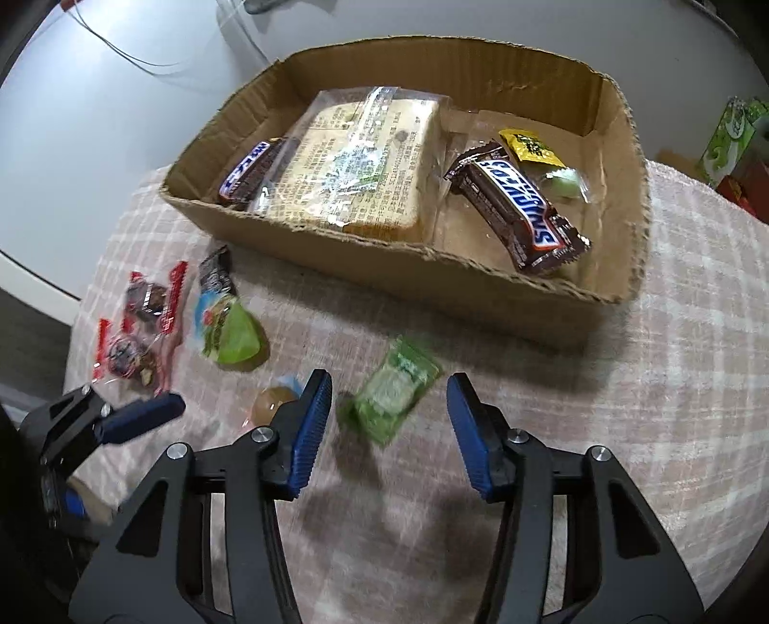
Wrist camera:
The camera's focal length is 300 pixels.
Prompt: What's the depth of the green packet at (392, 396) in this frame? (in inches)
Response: 5.0 in

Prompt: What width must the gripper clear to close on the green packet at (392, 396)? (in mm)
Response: 24 mm

